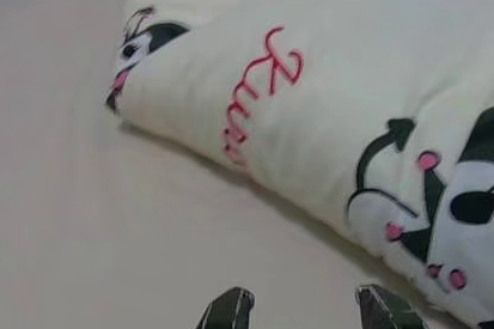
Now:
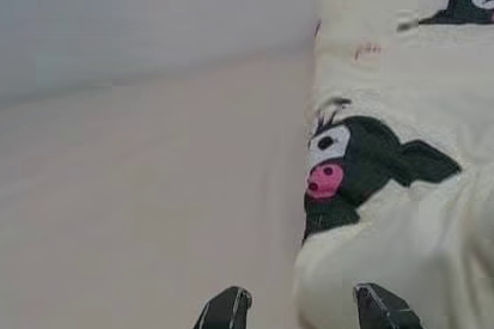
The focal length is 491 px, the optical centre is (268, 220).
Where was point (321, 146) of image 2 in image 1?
[125, 55]
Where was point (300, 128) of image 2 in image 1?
[117, 47]
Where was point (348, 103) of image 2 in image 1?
[153, 12]
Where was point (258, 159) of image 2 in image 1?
[73, 80]
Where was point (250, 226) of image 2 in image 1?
[61, 145]
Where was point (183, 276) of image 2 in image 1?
out of view
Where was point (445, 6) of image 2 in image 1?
out of view
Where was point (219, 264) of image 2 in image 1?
[28, 185]
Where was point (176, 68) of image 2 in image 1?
out of view
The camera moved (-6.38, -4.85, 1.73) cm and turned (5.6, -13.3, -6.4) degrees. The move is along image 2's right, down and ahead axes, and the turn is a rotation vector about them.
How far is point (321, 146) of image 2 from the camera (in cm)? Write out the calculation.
Match in image 1: (125, 55)
Lens distortion: small
Without the rotation = (125, 55) rotated by (-5.6, 13.3, 6.4) degrees = (260, 104)
Shift in x = 260 − 321 = -61 px
Pixels from centre = 260 − 268 = -8 px
Depth = (focal length × move right − pixels from centre × move ahead) / shift = (491 × (-6.38) − (-8) × 1.73) / (-61) = (-3132.58 − (-13.84)) / (-61) = -3118.74 / (-61) = 51.1 cm
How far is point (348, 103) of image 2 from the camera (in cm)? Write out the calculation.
Match in image 1: (153, 12)
Lens distortion: small
Without the rotation = (153, 12) rotated by (-5.6, 13.3, 6.4) degrees = (291, 66)
Shift in x = 291 − 348 = -57 px
Pixels from centre = 291 − 268 = 23 px
Depth = (focal length × move right − pixels from centre × move ahead) / shift = (491 × (-6.38) − 23 × 1.73) / (-57) = (-3132.58 − 39.79) / (-57) = -3172.37 / (-57) = 55.7 cm
